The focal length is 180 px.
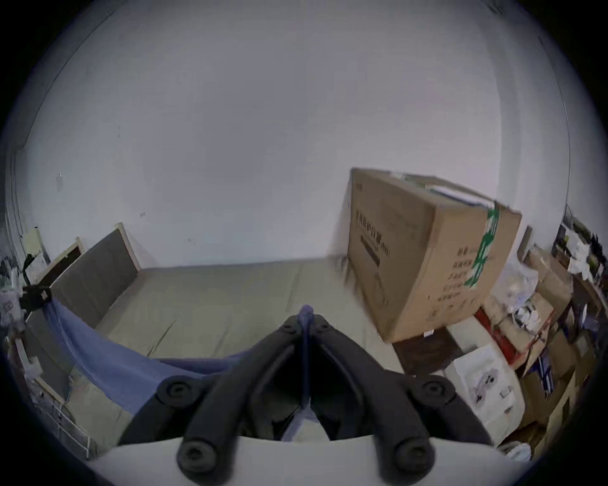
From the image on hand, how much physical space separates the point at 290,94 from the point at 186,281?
1.107 meters

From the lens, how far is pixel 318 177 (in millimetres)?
844

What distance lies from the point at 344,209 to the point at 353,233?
0.457ft

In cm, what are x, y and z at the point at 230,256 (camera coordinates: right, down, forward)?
(-43.4, 7.9, 100.8)

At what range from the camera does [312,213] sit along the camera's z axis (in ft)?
3.053

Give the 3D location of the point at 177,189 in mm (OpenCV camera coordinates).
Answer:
(-690, -293, 796)

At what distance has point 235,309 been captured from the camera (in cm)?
71.0

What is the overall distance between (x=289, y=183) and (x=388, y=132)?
570 mm

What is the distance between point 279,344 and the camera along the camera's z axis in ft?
0.251

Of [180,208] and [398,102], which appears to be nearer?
[398,102]

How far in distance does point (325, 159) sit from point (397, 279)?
0.627 m

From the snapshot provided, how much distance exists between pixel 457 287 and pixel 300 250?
0.793m

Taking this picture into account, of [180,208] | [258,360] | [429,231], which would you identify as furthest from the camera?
[180,208]

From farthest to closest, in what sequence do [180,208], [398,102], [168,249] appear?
[168,249]
[180,208]
[398,102]

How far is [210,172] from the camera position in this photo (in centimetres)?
78.2

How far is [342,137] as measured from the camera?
0.748 m

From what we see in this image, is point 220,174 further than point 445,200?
Yes

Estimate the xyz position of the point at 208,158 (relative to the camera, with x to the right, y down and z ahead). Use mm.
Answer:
(-471, -422, 746)

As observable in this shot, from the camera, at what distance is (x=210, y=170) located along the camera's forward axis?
2.547ft

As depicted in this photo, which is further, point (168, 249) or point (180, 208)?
point (168, 249)

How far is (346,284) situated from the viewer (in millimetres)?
829

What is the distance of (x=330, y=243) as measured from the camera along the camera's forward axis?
3.342 ft

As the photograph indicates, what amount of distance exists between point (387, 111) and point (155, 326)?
150.3cm
